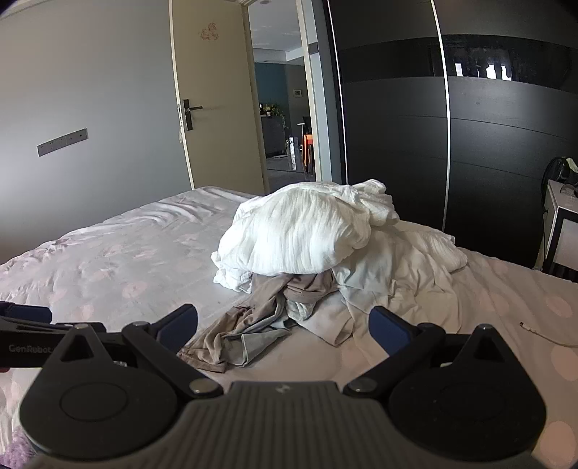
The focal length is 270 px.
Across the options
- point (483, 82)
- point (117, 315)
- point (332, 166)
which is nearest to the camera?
point (117, 315)

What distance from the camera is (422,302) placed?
42.1 cm

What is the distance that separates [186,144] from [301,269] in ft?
6.254

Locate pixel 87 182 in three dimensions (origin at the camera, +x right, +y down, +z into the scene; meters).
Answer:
(-1.498, -0.463, 1.618)

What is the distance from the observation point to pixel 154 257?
71.3 centimetres

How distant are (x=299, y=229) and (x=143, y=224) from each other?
84.8 cm

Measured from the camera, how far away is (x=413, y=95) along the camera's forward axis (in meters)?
1.287

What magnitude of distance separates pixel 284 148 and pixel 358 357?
492.9cm

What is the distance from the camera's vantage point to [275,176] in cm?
377.5

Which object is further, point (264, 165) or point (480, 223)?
point (264, 165)

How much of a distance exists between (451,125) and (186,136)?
1.851m

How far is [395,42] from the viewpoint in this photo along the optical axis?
1.202m

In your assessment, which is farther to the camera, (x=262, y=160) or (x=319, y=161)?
(x=262, y=160)

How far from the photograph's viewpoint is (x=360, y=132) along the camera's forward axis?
1.685 metres

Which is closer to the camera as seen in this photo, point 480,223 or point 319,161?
point 480,223

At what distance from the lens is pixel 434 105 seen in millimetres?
1214

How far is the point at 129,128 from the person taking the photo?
1.703 meters

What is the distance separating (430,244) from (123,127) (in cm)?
213.9

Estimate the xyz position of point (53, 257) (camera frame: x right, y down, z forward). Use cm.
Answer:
(-94.8, 5.9, 80.3)

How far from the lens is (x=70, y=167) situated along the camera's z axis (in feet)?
4.924

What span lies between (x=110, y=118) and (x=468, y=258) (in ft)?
7.529

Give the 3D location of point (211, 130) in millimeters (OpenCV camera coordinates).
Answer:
(-602, -938, 2040)

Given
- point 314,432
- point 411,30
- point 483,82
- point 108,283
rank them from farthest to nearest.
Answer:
point 411,30 > point 483,82 > point 108,283 > point 314,432
